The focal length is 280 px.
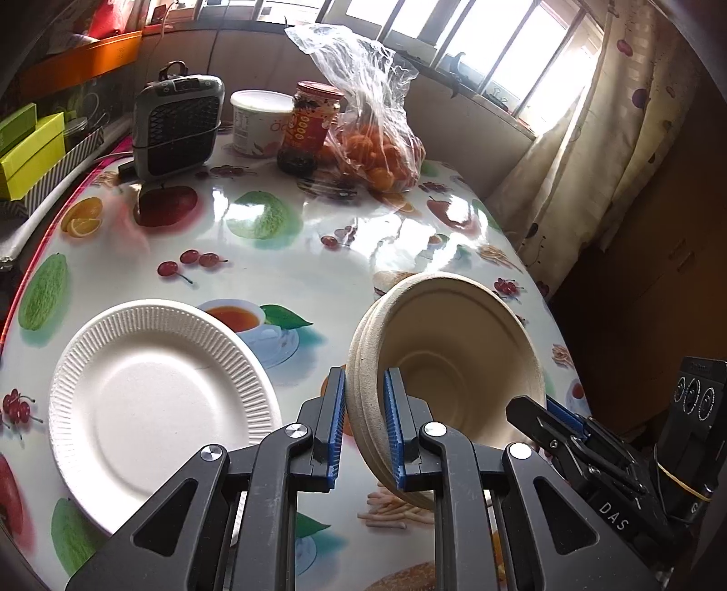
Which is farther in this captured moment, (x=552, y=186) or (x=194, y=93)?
(x=552, y=186)

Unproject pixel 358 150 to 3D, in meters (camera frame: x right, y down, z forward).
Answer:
(-0.005, -0.232, 0.375)

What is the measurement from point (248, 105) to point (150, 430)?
0.388m

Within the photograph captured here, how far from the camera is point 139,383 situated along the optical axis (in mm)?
139

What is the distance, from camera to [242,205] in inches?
11.44

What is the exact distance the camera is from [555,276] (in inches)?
21.77

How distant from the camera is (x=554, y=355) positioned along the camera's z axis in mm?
338

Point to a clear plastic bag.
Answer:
(378, 140)

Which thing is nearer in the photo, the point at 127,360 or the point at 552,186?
the point at 127,360

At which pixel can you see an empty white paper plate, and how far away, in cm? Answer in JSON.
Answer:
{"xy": [154, 400], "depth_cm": 14.0}

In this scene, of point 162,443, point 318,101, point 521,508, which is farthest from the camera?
point 318,101

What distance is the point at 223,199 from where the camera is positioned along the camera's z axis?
0.936 feet

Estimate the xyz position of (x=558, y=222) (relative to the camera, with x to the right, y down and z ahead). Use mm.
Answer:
(447, -187, 500)

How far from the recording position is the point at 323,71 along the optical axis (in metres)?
0.312

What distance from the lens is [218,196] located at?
11.26 inches

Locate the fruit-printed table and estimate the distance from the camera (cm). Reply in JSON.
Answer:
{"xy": [282, 267], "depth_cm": 26.0}

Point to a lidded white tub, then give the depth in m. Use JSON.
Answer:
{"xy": [259, 121], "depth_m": 0.310}

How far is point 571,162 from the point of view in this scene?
42.1 centimetres

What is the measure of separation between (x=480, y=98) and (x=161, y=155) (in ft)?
2.284

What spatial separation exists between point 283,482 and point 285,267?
226mm

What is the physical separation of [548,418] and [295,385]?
174 mm
